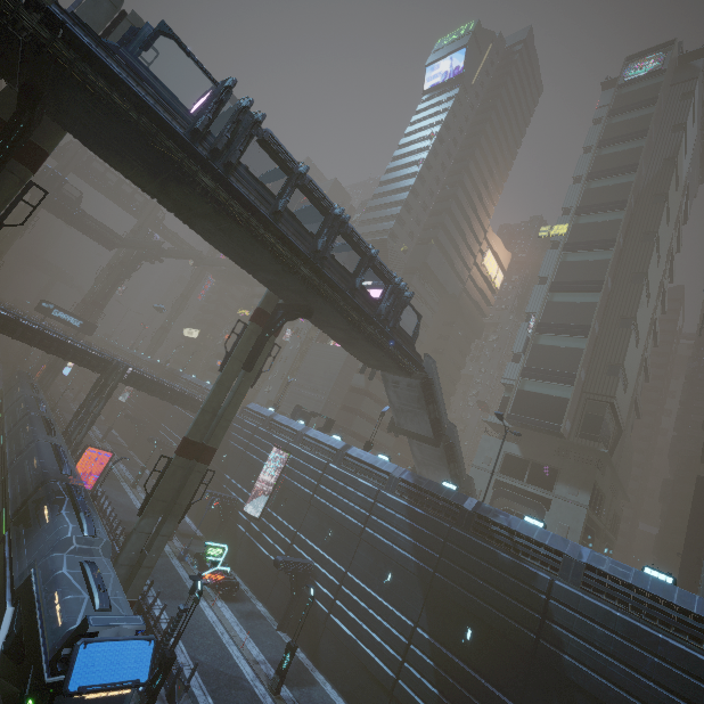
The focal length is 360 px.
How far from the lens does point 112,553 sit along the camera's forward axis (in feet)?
83.4

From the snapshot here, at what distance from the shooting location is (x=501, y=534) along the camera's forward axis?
21.6m

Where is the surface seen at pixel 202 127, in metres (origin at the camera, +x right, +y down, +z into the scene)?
(-5.66, -8.49, 13.84)

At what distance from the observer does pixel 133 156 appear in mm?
14770

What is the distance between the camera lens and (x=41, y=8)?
10.9 meters

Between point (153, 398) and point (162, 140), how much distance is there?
57.2m

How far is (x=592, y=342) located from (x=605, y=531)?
74.3 feet

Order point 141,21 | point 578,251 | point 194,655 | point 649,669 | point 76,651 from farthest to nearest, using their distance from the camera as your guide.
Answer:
point 578,251
point 194,655
point 141,21
point 649,669
point 76,651

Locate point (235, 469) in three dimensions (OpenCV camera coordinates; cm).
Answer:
(-1259, 1269, 3905)

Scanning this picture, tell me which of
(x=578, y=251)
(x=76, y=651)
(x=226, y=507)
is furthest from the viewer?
(x=578, y=251)

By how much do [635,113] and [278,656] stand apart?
73.6 metres

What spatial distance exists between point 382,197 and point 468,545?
5686 centimetres

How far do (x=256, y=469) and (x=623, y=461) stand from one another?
4605 cm

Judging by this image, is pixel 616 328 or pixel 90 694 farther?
pixel 616 328

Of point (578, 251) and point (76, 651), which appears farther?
point (578, 251)

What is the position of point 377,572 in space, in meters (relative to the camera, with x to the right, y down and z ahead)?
(1.72, 14.92, 24.49)

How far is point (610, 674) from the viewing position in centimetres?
1594

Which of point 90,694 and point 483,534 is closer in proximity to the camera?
point 90,694

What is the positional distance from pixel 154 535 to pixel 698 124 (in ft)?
285

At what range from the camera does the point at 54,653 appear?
12.7m

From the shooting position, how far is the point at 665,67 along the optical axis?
5106cm

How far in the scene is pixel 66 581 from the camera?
727 inches

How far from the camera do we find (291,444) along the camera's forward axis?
3534cm
